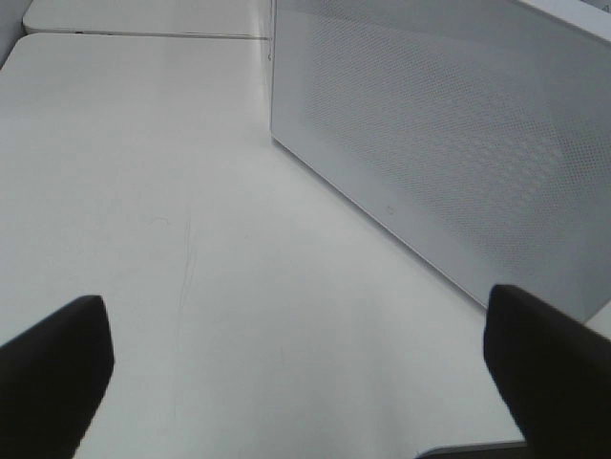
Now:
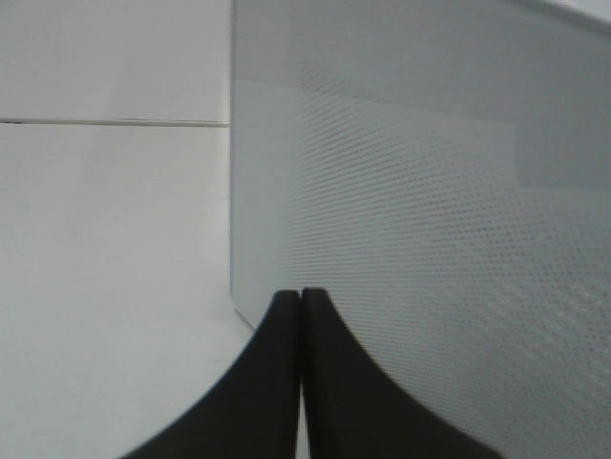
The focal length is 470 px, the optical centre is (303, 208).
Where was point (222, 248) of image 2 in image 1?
[261, 111]
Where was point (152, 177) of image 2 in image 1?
[209, 70]
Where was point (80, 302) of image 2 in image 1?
[178, 137]
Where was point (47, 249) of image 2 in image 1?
[150, 109]
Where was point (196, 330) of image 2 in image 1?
[249, 152]
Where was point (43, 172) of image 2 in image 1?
[136, 66]
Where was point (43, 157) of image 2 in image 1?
[133, 56]
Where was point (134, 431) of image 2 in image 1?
[221, 194]
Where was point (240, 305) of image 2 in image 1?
[276, 133]
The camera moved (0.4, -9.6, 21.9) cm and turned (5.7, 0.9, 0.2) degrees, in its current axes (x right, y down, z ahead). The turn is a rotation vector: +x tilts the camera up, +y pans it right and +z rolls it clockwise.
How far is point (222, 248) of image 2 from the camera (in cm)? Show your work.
Match in image 1: (261, 111)
Lens distortion: small
With the camera's turn undone = (261, 111) rotated by (-5.7, -0.9, -0.2) degrees = (254, 159)
Disparity in y = 159 - 248 = -89 px
Pixels from centre = 159 - 208 = -49 px
Depth = (focal length * move down - pixels from centre * move ahead) / disparity = (470 * (-9.6) - (-49) * 21.9) / (-89) = (-4512 - (-1073.1)) / (-89) = -3438.9 / (-89) = 38.6 cm
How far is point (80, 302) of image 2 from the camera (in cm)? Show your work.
Match in image 1: (178, 137)
Lens distortion: small
With the camera's turn undone = (178, 137) rotated by (-5.7, -0.9, -0.2) degrees = (171, 185)
Disparity in y = 185 - 302 = -117 px
Pixels from centre = 185 - 208 = -23 px
Depth = (focal length * move down - pixels from centre * move ahead) / disparity = (470 * (-9.6) - (-23) * 21.9) / (-117) = (-4512 - (-503.7)) / (-117) = -4008.3 / (-117) = 34.3 cm
